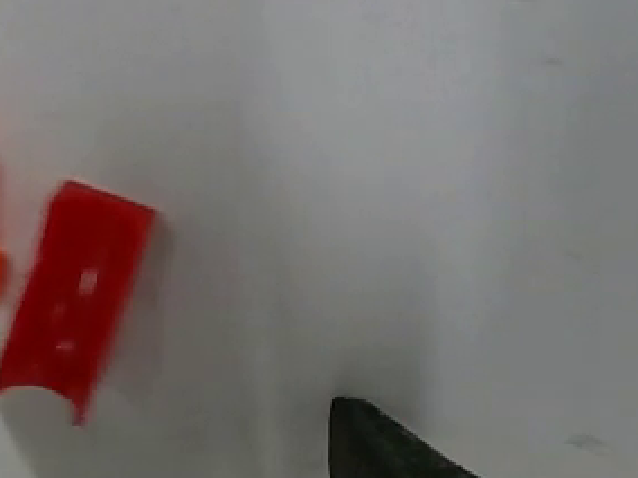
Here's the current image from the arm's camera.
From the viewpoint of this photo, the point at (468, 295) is 14 cm away.
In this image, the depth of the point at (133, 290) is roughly 14 cm.
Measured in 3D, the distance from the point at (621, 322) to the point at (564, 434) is 2 cm.
